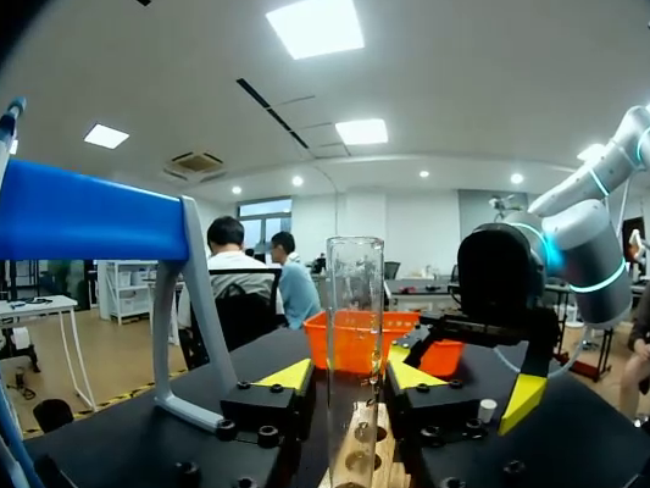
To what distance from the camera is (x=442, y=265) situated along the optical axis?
4846 millimetres

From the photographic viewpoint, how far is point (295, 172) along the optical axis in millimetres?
4439

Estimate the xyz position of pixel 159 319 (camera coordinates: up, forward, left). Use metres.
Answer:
(-0.085, 0.258, 0.203)

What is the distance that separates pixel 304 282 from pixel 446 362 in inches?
58.16

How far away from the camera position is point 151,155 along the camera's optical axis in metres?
3.228

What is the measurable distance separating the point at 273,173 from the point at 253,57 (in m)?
2.774

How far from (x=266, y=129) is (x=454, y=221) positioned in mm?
3992

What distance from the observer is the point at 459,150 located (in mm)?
3389

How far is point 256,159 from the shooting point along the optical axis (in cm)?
395.0

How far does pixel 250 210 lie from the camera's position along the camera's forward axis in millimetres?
6241

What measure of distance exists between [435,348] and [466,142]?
11.929 ft

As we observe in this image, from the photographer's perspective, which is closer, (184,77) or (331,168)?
(184,77)

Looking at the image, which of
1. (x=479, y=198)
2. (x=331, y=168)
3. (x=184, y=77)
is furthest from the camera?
(x=479, y=198)

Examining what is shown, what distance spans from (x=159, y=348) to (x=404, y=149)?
3963 mm

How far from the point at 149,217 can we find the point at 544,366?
13.04 inches

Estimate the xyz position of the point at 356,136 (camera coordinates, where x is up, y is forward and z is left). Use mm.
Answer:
(1428, 3192, -391)

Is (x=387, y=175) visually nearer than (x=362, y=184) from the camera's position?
Yes

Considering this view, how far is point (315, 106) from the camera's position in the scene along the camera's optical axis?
2579 mm

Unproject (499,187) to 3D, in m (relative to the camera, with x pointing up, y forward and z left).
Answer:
(1.267, 4.423, -3.573)

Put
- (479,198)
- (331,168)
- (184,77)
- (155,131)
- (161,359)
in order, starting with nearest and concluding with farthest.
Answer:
(161,359) → (184,77) → (155,131) → (331,168) → (479,198)

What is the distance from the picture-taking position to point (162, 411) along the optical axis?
0.797 feet

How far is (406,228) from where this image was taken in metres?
5.084
